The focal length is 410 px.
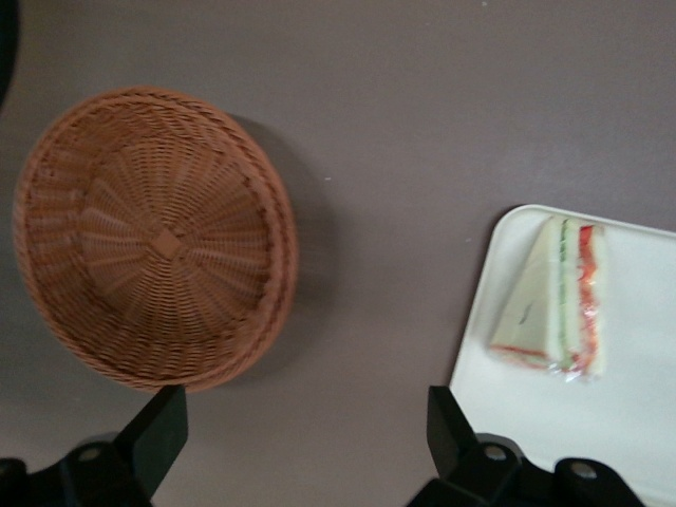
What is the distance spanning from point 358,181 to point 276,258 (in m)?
0.110

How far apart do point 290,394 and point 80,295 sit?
253 mm

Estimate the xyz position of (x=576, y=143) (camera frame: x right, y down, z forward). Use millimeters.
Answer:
(212, -105, 367)

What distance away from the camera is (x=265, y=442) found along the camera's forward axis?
18.44 inches

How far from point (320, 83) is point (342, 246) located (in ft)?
0.520

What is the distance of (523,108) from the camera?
36.9 cm

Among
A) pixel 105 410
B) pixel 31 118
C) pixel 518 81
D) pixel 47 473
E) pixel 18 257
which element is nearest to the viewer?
pixel 47 473

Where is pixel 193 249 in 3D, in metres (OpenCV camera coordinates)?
(-0.153, -0.010, 0.427)

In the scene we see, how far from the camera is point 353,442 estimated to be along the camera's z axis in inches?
17.78

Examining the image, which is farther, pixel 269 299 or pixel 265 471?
pixel 265 471

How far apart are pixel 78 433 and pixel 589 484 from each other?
0.589 metres

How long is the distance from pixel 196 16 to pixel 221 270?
0.252m

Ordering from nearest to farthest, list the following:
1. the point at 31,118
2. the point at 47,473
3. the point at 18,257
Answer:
the point at 47,473 → the point at 18,257 → the point at 31,118

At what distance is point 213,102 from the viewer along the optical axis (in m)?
0.409

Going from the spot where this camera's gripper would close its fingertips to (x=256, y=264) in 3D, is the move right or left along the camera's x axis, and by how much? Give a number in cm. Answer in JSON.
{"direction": "left", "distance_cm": 7.4}

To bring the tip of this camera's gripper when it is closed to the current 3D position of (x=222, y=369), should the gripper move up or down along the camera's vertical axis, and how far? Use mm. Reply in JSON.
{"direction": "down", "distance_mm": 55}

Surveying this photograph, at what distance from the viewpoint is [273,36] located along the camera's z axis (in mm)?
390

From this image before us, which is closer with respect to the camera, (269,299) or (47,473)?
(47,473)

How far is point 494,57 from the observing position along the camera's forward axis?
0.366 m

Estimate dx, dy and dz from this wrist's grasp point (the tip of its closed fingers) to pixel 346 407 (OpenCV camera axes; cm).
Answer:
(1.9, 10.9, 28.2)

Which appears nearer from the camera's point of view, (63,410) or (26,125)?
(26,125)

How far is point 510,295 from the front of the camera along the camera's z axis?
397 millimetres

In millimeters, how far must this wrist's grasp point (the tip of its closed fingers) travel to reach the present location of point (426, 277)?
266

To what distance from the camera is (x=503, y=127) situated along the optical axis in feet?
1.227

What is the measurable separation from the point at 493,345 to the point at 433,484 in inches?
13.49

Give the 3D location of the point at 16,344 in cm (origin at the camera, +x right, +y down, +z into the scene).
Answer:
(-39.6, 10.5, 49.7)

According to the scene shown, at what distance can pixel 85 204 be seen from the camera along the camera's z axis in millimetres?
437
